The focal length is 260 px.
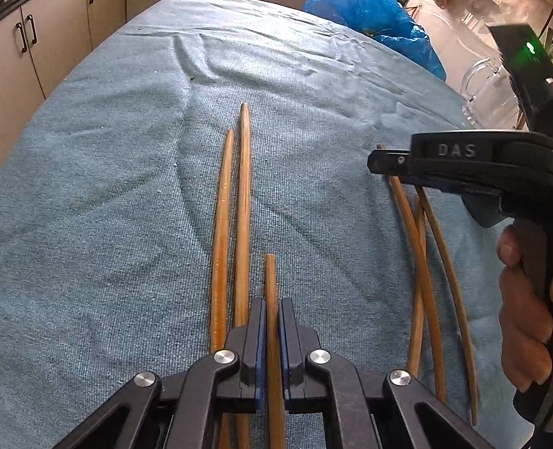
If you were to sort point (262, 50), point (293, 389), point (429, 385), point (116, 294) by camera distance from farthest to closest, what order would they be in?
1. point (262, 50)
2. point (429, 385)
3. point (116, 294)
4. point (293, 389)

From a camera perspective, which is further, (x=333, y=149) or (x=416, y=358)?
(x=333, y=149)

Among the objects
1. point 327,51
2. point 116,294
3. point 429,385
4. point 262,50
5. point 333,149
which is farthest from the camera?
point 327,51

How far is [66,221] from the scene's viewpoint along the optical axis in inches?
4.31

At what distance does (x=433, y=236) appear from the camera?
0.189 meters

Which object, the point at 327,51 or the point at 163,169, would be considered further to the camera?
the point at 327,51

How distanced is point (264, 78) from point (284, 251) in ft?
0.533

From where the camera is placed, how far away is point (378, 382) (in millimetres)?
66

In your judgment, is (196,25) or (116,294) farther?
(196,25)

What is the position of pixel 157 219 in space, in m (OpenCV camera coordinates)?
(-0.064, -0.003, 0.129)

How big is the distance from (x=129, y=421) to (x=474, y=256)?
28.6cm

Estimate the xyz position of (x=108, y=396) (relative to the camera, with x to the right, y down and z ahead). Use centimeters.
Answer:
(-7.9, 8.0, 8.1)

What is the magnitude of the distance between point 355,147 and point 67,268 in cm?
22.1

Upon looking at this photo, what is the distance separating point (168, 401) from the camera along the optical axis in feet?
0.193

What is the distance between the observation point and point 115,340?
9.5 centimetres

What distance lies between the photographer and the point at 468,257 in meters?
0.196

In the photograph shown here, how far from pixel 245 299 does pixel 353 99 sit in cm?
22.7

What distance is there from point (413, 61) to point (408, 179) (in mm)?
435

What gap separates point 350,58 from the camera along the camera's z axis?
0.296 metres

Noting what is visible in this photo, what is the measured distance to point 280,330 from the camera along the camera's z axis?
0.095m

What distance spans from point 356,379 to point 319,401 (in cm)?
1.3

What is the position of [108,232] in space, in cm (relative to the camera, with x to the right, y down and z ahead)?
(-9.0, 0.3, 11.6)

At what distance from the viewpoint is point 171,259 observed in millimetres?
122
